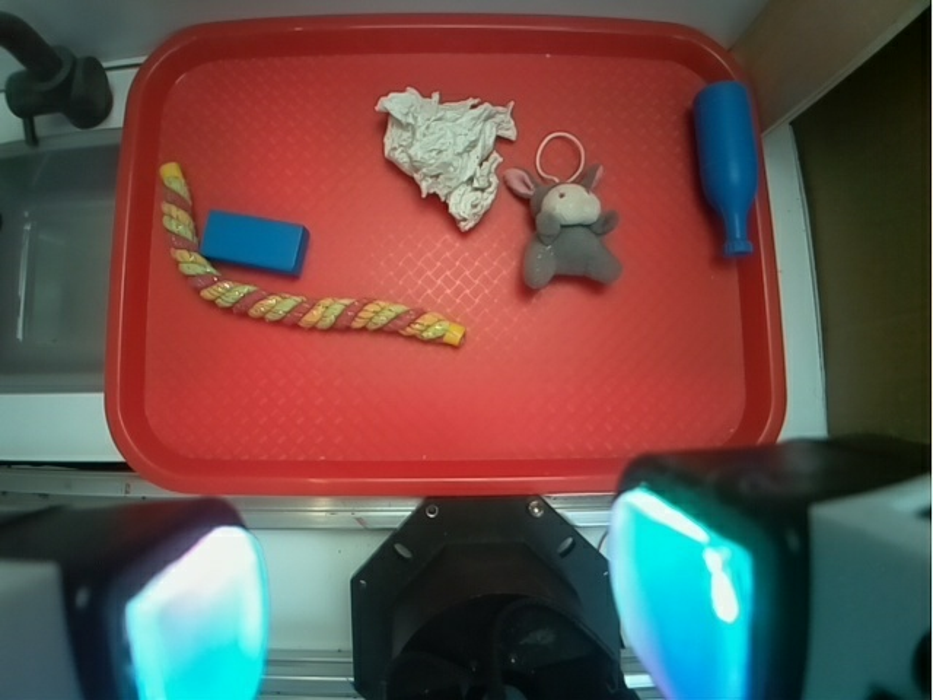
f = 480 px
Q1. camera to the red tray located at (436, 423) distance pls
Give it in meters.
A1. Approximately 0.284m

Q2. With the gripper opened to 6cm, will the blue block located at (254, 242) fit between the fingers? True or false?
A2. True

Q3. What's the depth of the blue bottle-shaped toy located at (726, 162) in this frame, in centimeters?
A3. Approximately 27.4cm

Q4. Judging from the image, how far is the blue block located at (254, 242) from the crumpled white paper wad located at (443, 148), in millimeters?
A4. Approximately 123mm

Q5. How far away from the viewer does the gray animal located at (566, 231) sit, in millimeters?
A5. Approximately 267mm

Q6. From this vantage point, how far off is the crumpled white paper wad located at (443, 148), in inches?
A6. Approximately 10.7in

